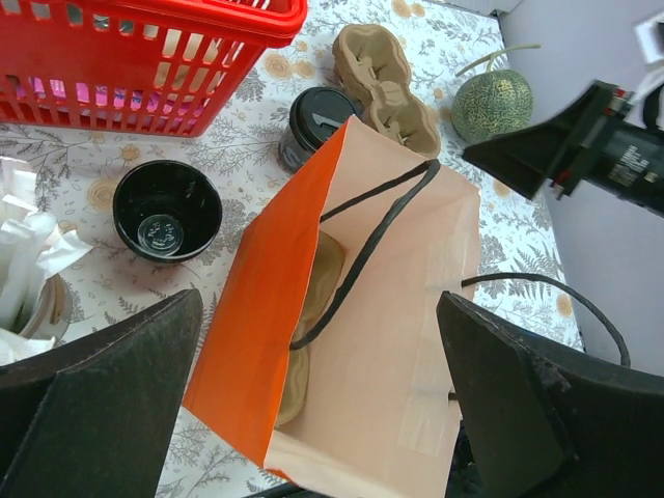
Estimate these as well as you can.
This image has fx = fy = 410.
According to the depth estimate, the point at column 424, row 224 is 13.1 in from the camera.
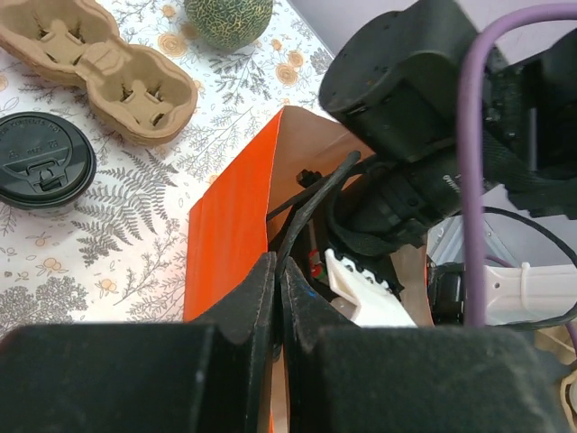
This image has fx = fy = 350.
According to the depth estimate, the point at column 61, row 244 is 15.0 in from the camera.
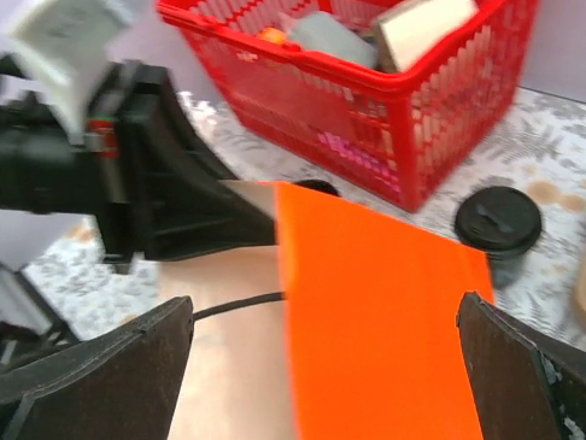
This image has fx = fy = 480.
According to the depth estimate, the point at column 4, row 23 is 27.4 in from the camera.
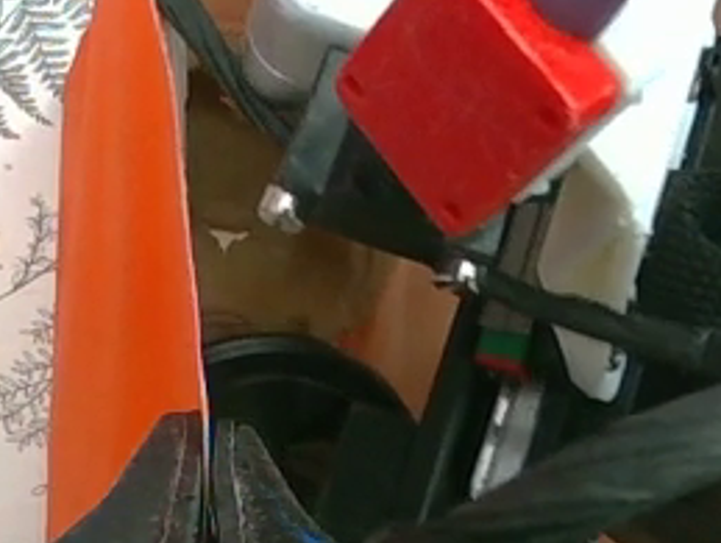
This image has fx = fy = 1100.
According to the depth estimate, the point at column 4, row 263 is 14.6 in from the camera.
